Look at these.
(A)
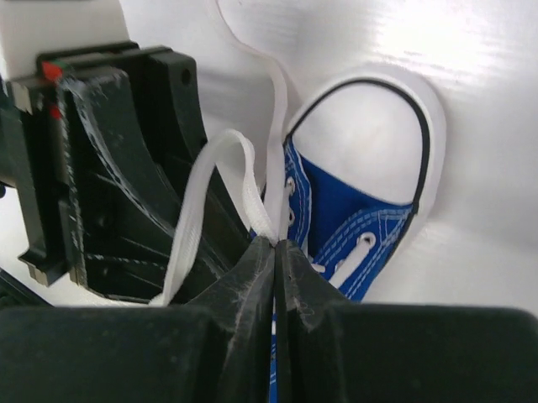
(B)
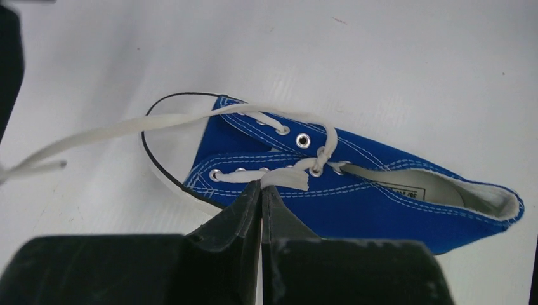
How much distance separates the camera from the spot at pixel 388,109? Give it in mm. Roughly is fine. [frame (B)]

245 mm.

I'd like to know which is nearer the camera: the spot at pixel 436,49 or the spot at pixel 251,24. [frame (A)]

The spot at pixel 436,49.

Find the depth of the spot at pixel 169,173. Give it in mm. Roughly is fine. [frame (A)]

167 mm.

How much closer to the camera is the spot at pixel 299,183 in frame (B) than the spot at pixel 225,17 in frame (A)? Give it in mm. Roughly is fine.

49 mm.

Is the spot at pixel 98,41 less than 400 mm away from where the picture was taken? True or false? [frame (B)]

True.

